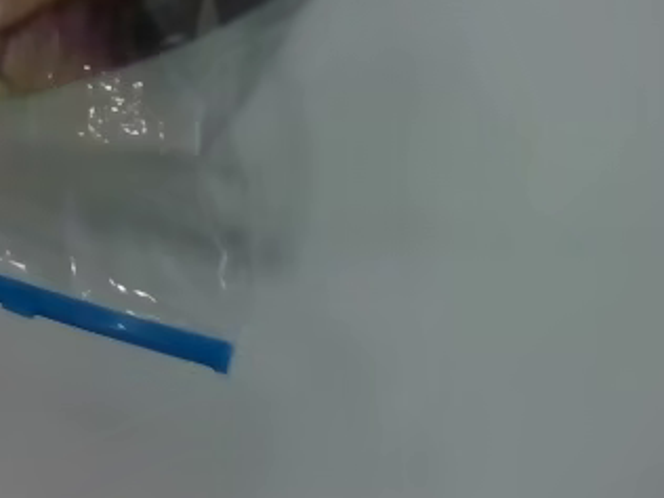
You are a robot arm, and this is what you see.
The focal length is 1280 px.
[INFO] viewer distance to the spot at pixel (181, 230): 482 mm
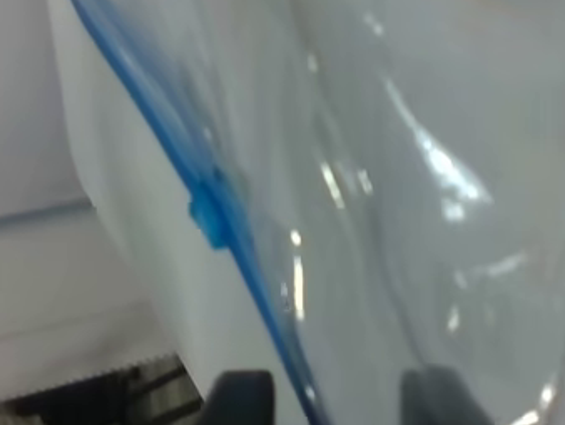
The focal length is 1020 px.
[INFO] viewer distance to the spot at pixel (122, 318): 1407 mm
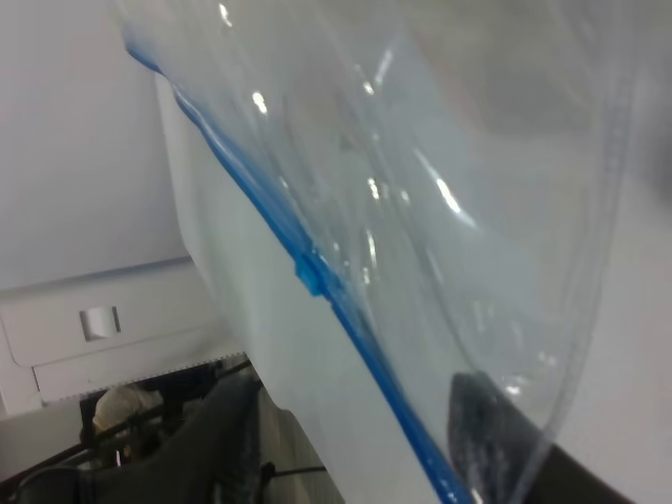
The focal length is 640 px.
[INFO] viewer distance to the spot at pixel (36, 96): 695 mm
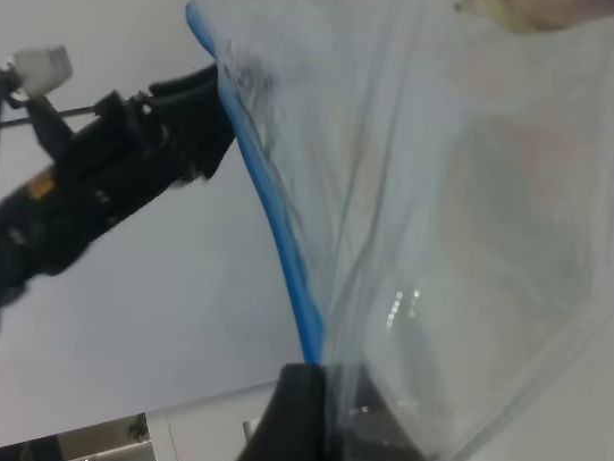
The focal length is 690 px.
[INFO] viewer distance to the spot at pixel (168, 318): 836 mm
